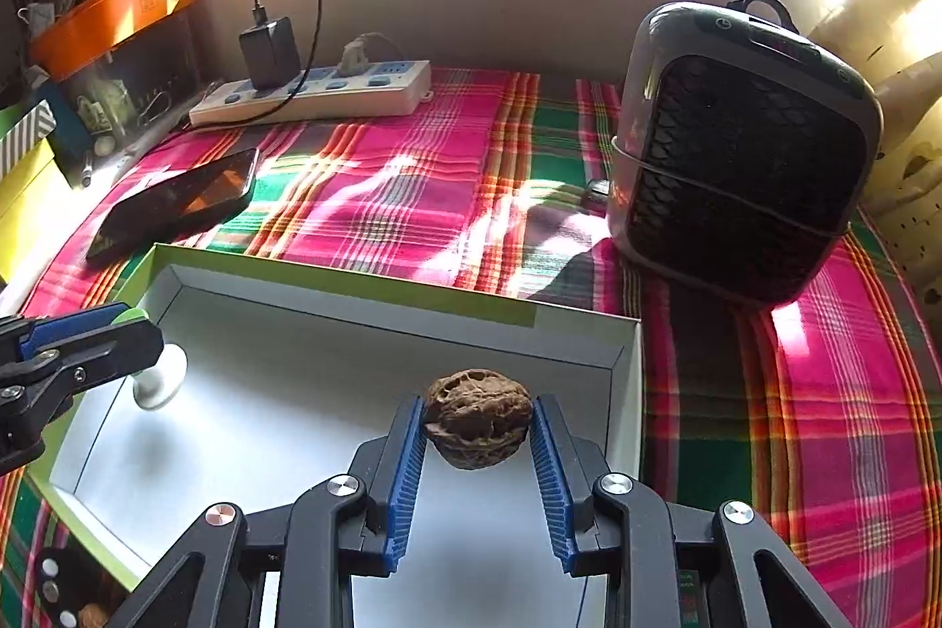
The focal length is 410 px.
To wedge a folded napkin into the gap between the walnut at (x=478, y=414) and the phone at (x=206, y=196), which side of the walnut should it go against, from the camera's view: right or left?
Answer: left
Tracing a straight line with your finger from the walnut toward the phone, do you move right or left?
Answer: left
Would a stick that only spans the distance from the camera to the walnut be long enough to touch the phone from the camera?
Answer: no
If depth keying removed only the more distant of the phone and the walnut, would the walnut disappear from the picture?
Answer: no
